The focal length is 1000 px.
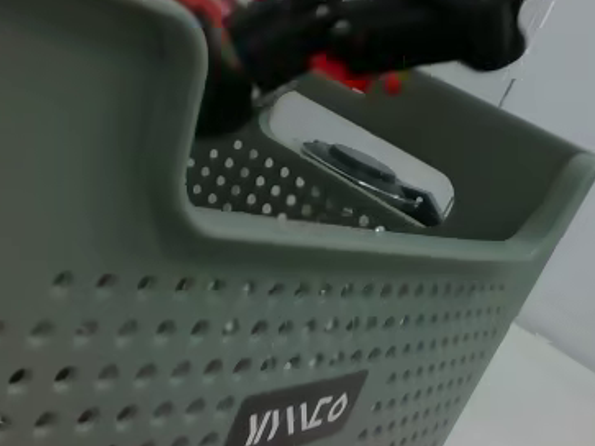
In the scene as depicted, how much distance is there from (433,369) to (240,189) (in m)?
0.20

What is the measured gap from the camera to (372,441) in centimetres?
31.9

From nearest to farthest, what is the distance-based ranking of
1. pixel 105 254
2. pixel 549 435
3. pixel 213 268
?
1. pixel 105 254
2. pixel 213 268
3. pixel 549 435

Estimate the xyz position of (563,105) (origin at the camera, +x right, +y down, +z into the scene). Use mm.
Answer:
(258, -114, 970)

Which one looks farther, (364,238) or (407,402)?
(407,402)

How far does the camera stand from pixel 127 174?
17.3cm

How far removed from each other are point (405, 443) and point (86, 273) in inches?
7.82

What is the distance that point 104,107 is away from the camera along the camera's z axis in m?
0.16

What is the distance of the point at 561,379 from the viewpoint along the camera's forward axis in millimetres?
847

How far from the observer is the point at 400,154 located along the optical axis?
2.888ft

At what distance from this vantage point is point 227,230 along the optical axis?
191mm

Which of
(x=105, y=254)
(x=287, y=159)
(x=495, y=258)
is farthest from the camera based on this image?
(x=287, y=159)

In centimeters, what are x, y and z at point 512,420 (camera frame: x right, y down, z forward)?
(14.8, 13.6, 68.8)

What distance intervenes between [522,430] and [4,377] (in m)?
0.55

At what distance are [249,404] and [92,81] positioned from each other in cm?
11.0

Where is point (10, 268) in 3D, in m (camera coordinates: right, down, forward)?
(-0.048, 0.007, 0.168)

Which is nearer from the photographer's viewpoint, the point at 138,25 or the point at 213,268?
the point at 138,25

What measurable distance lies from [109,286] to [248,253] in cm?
3.3

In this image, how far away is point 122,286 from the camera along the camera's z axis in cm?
18.9

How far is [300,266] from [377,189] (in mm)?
386

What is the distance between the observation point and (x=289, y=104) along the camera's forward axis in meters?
0.69

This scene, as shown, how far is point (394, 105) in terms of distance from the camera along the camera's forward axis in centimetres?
46.1

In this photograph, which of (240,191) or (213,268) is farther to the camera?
(240,191)
